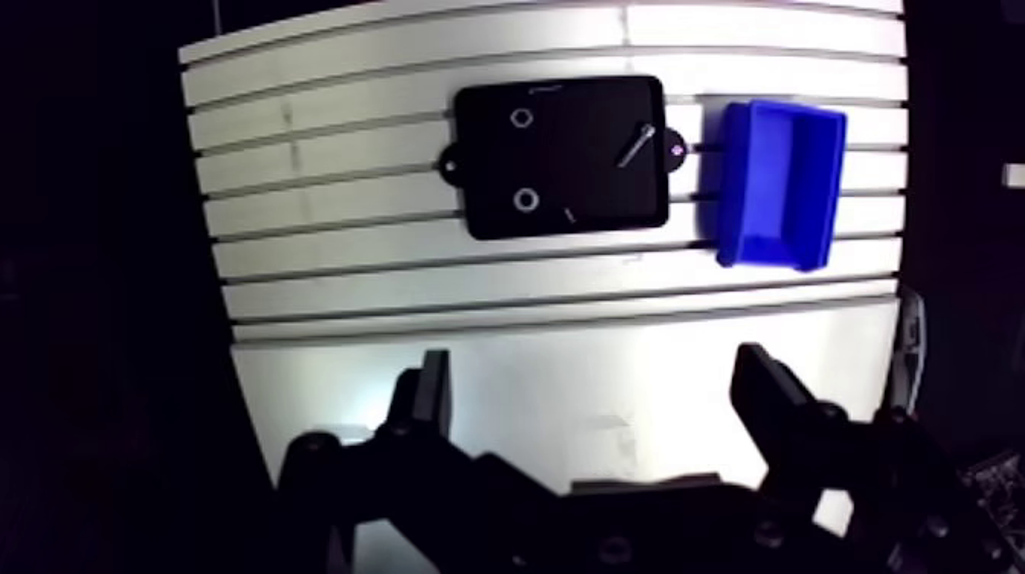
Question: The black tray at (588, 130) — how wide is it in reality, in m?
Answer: 0.149 meters

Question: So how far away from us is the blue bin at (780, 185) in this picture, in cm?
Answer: 54.9 centimeters

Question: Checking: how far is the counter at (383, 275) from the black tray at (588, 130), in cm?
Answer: 25.7 centimeters

